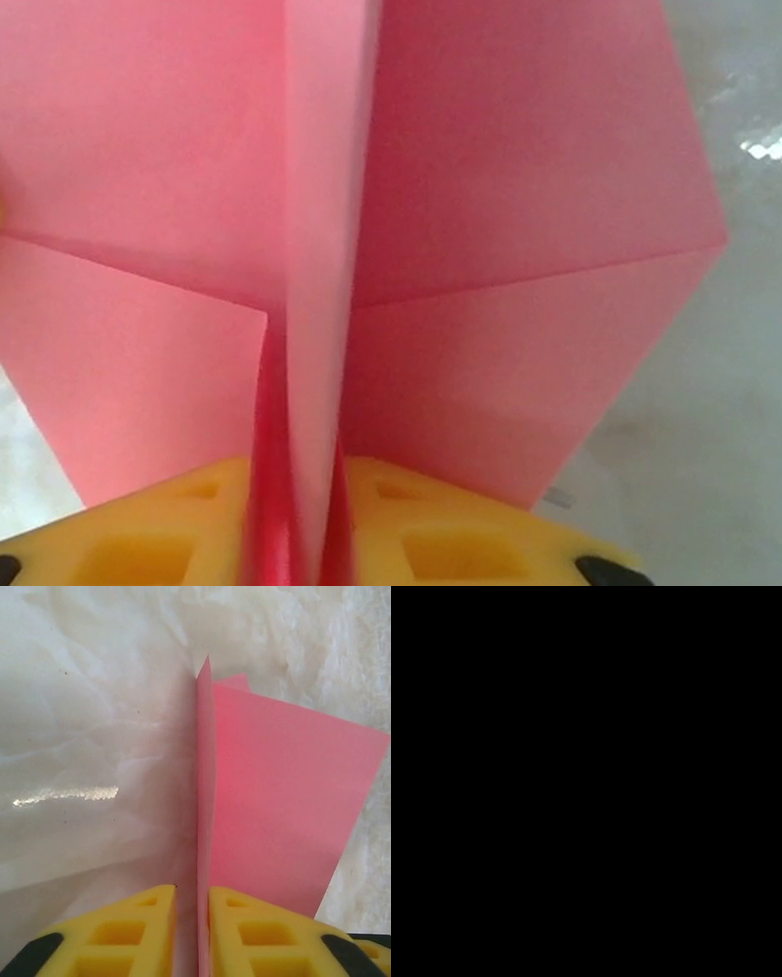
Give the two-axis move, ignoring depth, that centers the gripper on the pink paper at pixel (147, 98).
1.0 inches to the left, 1.8 inches up
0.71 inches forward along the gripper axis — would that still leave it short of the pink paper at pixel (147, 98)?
yes
